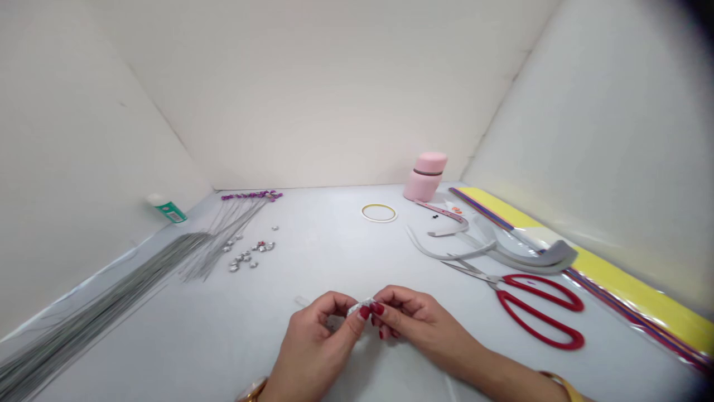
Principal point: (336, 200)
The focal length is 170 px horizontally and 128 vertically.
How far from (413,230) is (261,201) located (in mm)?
406

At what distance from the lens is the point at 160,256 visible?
32.1 centimetres

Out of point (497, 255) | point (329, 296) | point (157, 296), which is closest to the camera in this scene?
point (329, 296)

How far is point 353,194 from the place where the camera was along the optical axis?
1.697 feet

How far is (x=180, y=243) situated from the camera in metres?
0.352

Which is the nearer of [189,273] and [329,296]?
[329,296]

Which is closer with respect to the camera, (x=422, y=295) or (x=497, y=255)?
(x=422, y=295)

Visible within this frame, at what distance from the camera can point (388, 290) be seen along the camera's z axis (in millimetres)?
202

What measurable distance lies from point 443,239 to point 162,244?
0.568 m

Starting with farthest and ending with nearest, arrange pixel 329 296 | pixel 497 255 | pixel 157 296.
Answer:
pixel 497 255, pixel 157 296, pixel 329 296

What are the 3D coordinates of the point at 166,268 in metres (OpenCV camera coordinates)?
(-0.291, 0.155, 0.298)

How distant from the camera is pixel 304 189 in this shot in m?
0.547

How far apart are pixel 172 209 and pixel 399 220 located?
0.510m

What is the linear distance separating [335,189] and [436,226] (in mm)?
307

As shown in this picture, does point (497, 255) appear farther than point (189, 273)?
Yes

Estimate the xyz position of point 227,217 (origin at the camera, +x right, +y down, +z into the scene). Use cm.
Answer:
(-26.9, 5.2, 42.9)

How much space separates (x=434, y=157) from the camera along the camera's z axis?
40.1 cm

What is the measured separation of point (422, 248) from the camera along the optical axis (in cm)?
33.4

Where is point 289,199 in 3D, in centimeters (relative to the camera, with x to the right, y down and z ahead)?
(-13.3, -0.8, 49.8)

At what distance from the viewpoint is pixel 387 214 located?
429 millimetres

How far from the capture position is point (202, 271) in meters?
0.295

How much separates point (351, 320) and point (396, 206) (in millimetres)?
349

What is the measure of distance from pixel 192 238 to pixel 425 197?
57.3 centimetres
